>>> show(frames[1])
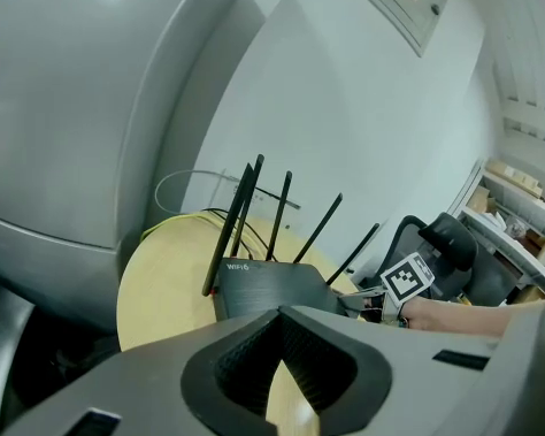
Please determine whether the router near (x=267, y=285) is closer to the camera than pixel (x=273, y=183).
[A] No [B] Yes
B
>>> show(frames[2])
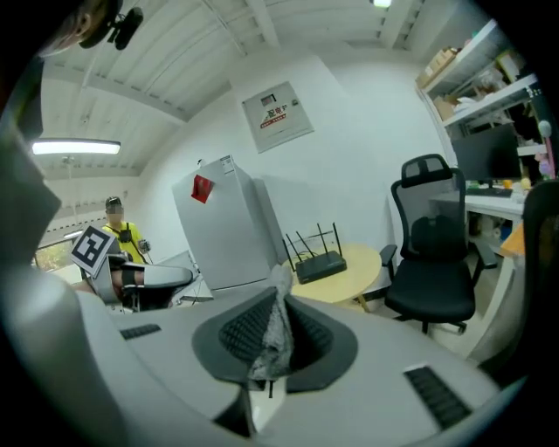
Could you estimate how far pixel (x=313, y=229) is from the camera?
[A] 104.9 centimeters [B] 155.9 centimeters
A
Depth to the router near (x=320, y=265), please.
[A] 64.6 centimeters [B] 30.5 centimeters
A
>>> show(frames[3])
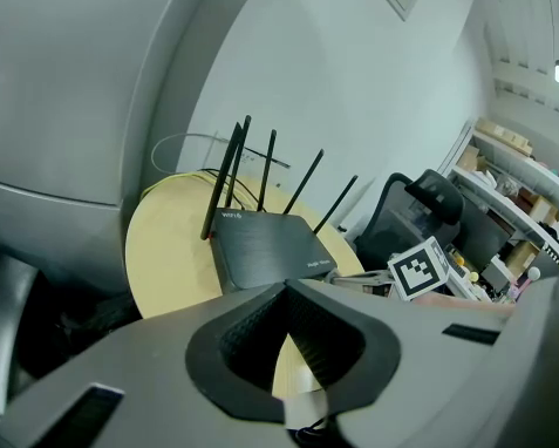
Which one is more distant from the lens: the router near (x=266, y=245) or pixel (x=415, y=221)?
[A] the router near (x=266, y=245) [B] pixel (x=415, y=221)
B
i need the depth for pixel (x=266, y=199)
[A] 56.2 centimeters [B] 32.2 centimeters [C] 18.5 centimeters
A
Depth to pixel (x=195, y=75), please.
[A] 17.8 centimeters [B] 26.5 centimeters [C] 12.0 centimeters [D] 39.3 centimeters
D
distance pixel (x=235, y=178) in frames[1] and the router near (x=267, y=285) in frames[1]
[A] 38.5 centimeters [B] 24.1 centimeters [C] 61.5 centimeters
A
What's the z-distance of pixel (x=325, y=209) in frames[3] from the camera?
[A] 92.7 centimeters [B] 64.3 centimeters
A
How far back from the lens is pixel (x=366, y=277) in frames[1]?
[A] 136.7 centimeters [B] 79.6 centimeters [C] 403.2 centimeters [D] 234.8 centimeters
A
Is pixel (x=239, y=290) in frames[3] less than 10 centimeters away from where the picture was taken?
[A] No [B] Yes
A
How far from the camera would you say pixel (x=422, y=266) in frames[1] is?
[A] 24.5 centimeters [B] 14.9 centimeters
A
